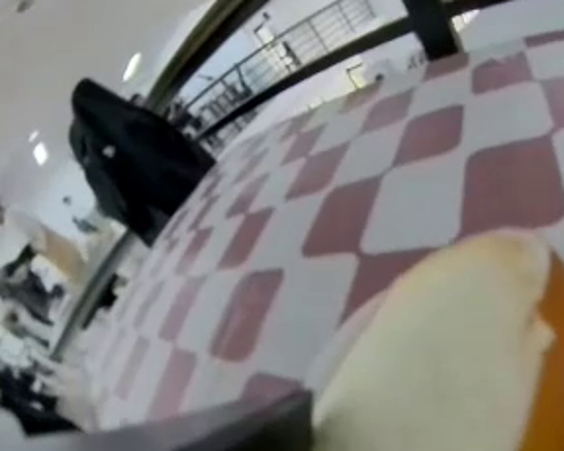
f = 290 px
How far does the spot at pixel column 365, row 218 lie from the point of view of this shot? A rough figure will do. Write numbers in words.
Twenty-two centimetres
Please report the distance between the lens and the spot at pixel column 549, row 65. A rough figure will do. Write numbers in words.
Eighteen centimetres
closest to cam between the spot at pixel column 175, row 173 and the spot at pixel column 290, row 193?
The spot at pixel column 290, row 193
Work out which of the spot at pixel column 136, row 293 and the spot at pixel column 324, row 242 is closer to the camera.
The spot at pixel column 324, row 242
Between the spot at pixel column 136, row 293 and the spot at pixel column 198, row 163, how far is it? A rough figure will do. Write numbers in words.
Forty-two centimetres
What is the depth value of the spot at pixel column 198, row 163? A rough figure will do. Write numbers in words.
Eighty-seven centimetres
